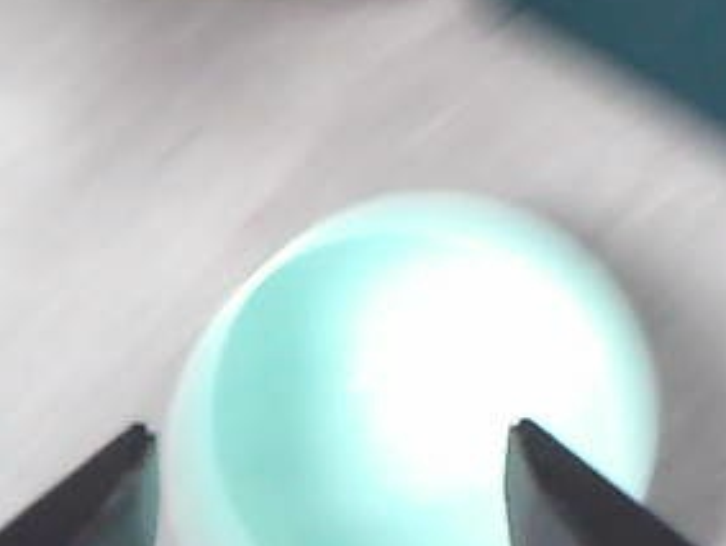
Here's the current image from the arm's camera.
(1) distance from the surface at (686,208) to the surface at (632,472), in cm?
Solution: It's about 8.1 centimeters.
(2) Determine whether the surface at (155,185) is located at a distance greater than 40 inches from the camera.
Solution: No.
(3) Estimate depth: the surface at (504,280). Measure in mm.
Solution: 362 millimeters, roughly.
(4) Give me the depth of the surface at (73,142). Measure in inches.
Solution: 16.7 inches, roughly.
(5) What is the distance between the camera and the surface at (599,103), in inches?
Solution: 14.6 inches, roughly.
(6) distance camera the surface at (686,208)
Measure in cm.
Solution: Close to 35.3 centimeters.
